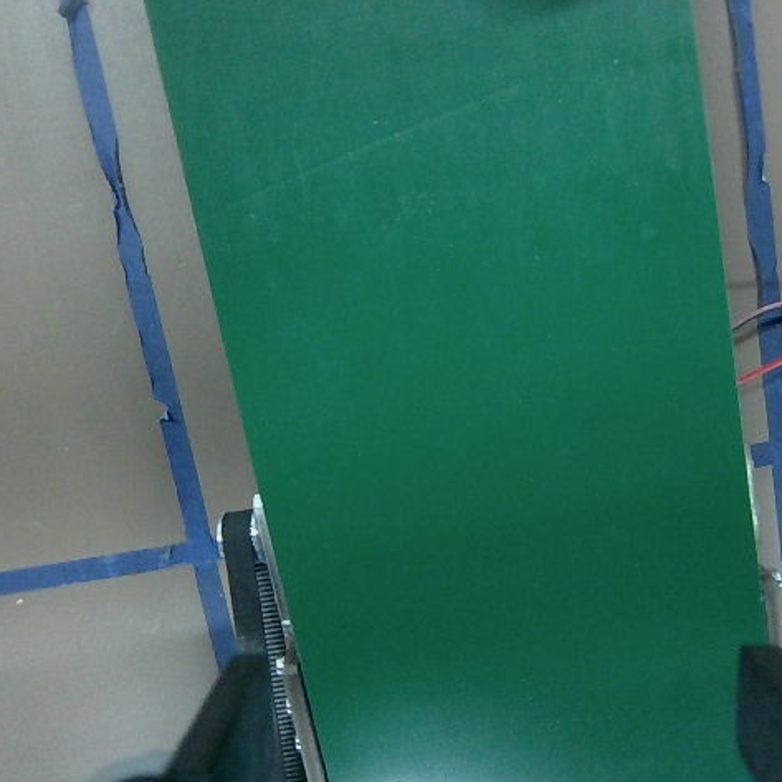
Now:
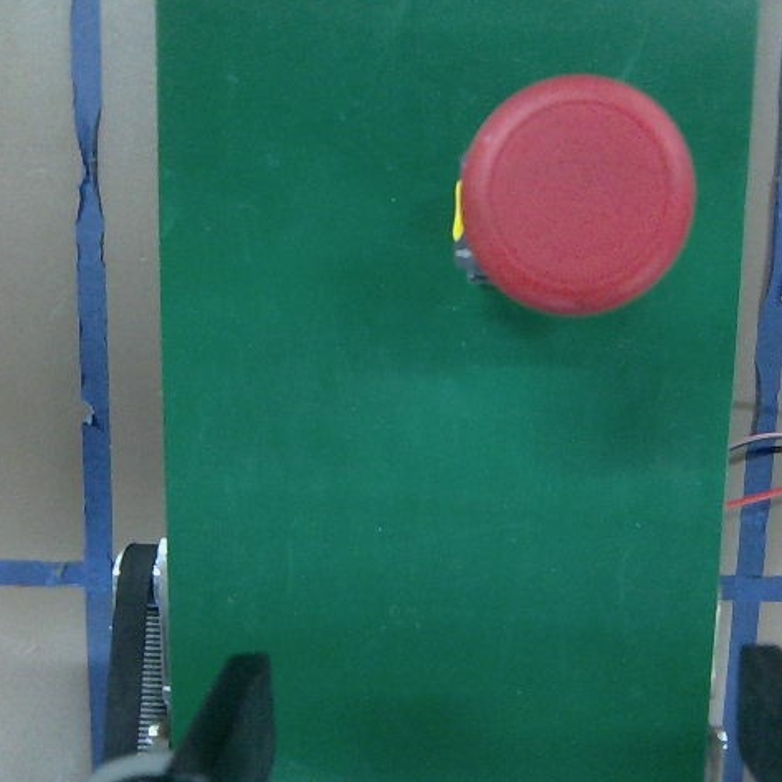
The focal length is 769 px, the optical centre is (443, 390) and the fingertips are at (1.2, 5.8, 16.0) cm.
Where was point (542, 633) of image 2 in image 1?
[597, 514]
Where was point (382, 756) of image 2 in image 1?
[474, 657]
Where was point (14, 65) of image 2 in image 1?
[34, 116]
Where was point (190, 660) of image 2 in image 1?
[301, 596]
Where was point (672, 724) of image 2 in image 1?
[726, 574]
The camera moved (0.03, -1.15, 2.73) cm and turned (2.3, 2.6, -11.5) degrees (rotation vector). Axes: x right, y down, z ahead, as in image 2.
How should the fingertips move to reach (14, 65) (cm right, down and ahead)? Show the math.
Same point in image 1: (34, 116)
Lens distortion: small
Corrected for the turn = (34, 116) rotated by (-2.3, -2.6, 11.5) degrees = (56, 64)
Parallax in x = 56 - 14 = 42 px
Pixels from centre = 56 - 443 = -387 px
Depth = (focal length * move right - pixels from centre * move ahead) / parallax = (769 * 0.03 - (-387) * 2.73) / 42 = (23.07 - (-1056.51)) / 42 = 1079.58 / 42 = 25.7 cm
Right of the camera = (x - centre x) * depth / focal length = (14 - 443) * 25.7 / 769 = -14.3 cm
Down from the camera = (y - centre y) * depth / focal length = (65 - 390) * 25.7 / 769 = -10.9 cm
Offset = (right, down, depth) - fingertips = (-14.3, -10.9, 25.7) - (1.2, 5.8, 16.0) = (-15.5, -16.7, 9.7) cm
Would the fingertips close on that exact spot? no
